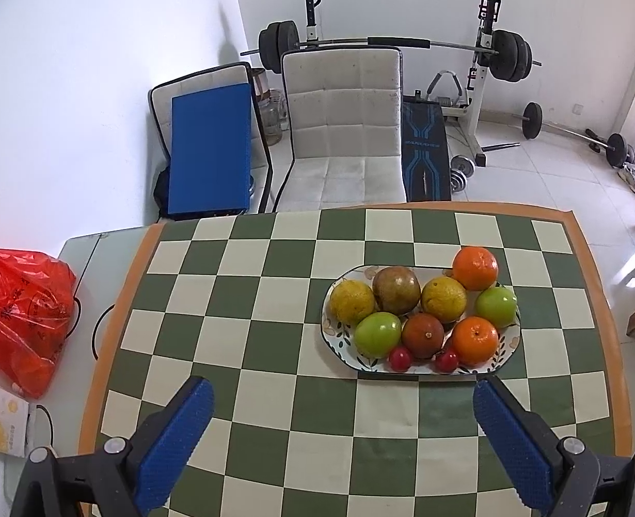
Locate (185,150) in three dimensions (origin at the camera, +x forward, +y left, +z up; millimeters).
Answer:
(982, 457, 376)

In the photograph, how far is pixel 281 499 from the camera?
30.1 centimetres

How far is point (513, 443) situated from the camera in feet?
0.224

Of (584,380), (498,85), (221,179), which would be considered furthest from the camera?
(498,85)

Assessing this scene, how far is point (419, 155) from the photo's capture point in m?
1.533

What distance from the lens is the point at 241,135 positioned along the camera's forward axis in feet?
3.157

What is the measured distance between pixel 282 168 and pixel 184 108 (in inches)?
17.81

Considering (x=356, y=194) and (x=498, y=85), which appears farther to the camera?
(x=498, y=85)

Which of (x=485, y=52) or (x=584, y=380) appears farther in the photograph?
(x=485, y=52)

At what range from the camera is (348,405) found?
36.5 cm

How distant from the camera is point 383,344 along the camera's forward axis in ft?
1.177

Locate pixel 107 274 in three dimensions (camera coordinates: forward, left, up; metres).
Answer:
(0.559, 0.444, -0.024)

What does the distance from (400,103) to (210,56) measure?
3.605ft

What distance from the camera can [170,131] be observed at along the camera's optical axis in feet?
3.488

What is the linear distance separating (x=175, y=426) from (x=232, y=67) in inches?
44.30

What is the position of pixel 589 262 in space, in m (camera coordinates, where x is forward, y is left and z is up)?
(0.427, -0.501, 0.005)

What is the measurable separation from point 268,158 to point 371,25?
1.260m

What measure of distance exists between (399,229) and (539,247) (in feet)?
0.861

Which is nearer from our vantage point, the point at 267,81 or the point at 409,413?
the point at 409,413

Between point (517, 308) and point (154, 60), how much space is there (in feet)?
4.541

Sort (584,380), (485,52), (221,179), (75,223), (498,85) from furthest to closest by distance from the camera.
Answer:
1. (498,85)
2. (485,52)
3. (221,179)
4. (75,223)
5. (584,380)

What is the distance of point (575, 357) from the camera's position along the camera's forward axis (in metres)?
0.341

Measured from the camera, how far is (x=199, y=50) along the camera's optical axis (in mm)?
1248
